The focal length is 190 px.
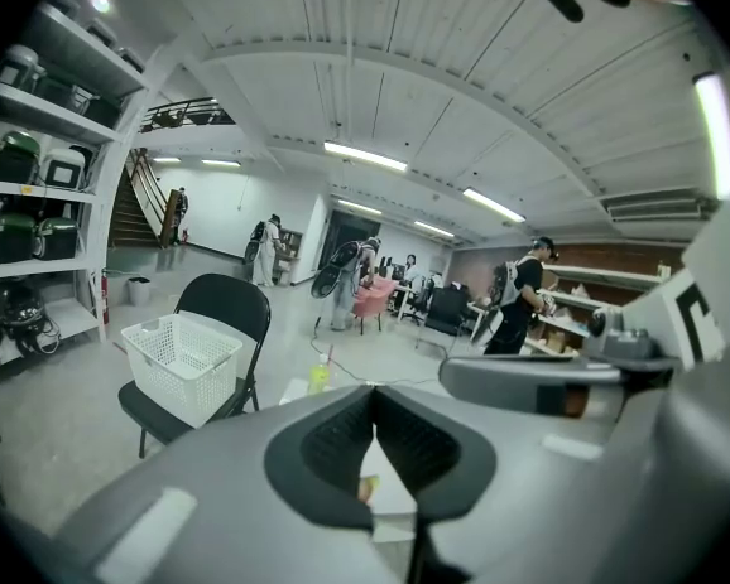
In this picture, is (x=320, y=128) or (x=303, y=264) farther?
(x=303, y=264)

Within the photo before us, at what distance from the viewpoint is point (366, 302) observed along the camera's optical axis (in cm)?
263.8

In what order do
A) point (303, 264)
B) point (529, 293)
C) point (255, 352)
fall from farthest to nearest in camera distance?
point (303, 264) > point (529, 293) > point (255, 352)

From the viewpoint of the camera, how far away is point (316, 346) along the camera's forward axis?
78.50 inches

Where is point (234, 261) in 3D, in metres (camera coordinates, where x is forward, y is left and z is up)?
(4.145, 3.207, 0.740)

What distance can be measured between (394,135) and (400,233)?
301.3 centimetres

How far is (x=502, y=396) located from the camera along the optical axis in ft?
0.273

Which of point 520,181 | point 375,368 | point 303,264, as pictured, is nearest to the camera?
point 375,368

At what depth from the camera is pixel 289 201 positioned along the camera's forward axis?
13.621 feet

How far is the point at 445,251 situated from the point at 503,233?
5.678 feet

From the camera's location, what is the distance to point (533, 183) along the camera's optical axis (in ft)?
6.596

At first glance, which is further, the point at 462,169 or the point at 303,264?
the point at 303,264

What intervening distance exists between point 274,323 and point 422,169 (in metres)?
3.381

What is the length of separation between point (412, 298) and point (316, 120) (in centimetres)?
382.0

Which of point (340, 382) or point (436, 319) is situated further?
point (436, 319)

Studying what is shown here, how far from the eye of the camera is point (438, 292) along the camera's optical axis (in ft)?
9.702

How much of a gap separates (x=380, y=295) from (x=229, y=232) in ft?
13.643

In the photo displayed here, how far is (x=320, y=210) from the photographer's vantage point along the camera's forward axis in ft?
15.462

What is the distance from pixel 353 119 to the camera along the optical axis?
206.2 cm

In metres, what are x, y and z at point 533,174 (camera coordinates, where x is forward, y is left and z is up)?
(1.846, -2.336, 1.650)

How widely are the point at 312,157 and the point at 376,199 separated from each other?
2061 mm

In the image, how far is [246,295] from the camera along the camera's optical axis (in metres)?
0.689

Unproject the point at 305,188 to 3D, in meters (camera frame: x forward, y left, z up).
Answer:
(4.152, 1.453, 2.488)
